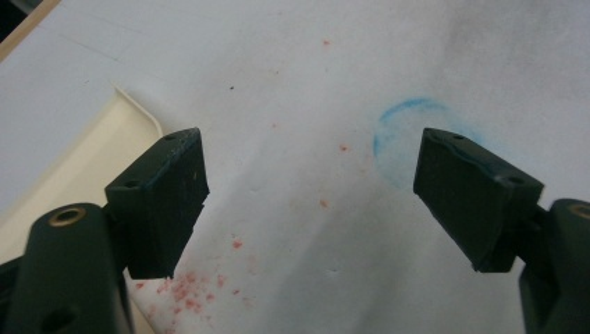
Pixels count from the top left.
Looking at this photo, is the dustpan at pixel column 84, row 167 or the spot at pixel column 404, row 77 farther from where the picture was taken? The dustpan at pixel column 84, row 167
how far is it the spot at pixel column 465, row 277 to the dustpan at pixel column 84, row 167 22.1 centimeters
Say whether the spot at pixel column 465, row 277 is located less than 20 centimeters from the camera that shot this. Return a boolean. True
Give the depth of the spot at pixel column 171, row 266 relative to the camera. 8.3 centimeters
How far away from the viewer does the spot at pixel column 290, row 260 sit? 13.3 centimeters
